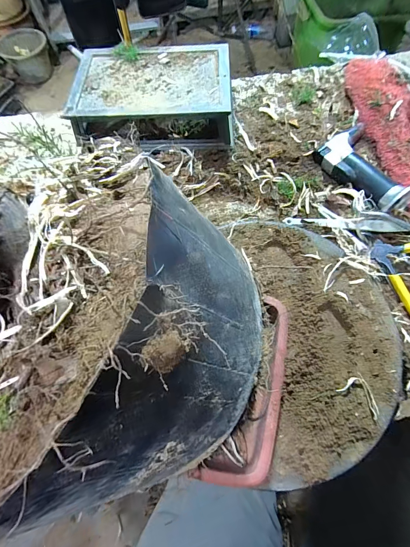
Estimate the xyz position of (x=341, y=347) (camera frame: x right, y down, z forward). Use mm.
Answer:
(128, 69, 274)

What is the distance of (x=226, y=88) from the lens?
14.04 inches

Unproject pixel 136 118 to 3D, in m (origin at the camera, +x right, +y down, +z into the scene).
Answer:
(-0.083, -0.187, 0.350)

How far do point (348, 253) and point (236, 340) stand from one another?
8.09 inches

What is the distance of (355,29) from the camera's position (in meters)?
0.422

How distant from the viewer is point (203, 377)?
14.2cm

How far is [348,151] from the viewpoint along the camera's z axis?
36.6cm

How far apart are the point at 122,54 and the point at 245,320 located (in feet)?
1.352

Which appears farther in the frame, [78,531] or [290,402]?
[78,531]

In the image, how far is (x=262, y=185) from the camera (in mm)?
360

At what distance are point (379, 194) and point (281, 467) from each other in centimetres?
29.7

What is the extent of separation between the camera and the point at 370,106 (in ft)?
1.239

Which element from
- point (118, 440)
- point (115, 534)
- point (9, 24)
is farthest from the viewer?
point (9, 24)

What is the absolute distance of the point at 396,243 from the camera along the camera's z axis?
0.319 m

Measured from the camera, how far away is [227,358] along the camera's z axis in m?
0.158

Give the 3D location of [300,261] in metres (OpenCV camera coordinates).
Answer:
(0.100, -0.013, 0.306)

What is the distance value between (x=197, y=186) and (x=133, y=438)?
0.294 meters

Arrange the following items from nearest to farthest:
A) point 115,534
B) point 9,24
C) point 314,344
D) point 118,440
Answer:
point 118,440 < point 314,344 < point 115,534 < point 9,24

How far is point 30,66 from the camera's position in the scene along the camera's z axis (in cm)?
132.7

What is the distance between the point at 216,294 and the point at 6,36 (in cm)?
171.8

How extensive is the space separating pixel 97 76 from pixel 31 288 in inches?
14.39

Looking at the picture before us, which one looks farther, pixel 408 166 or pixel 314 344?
pixel 408 166

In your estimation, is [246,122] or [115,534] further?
[115,534]
